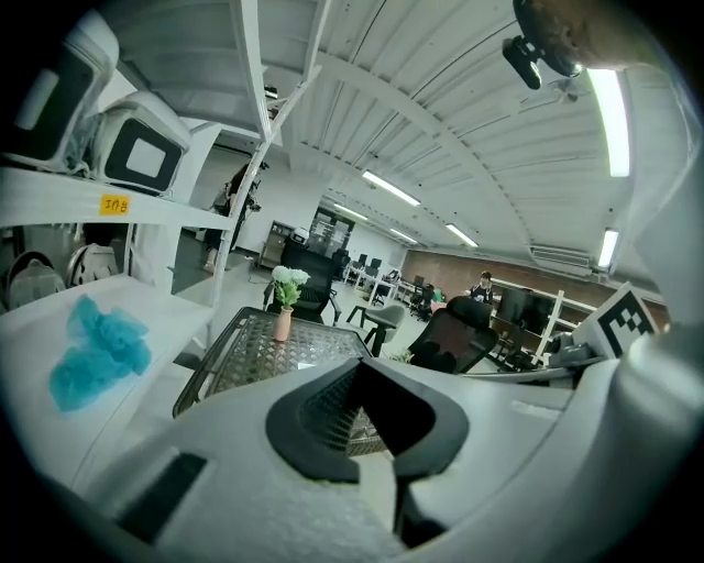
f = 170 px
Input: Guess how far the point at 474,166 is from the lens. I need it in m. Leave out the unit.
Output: 1.65
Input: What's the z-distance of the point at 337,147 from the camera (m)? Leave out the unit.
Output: 2.63
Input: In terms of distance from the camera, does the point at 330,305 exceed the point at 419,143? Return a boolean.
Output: true
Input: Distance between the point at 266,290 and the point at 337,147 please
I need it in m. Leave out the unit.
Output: 2.99
